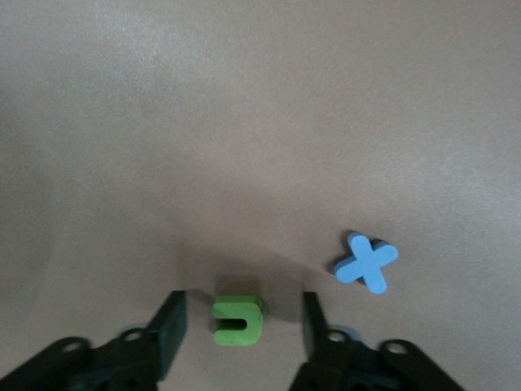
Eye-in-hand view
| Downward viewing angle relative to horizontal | 81° |
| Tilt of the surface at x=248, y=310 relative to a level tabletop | 2° |
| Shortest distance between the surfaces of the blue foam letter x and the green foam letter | 0.038 metres |
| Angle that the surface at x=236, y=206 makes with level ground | 0° |
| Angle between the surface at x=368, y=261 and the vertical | 90° |
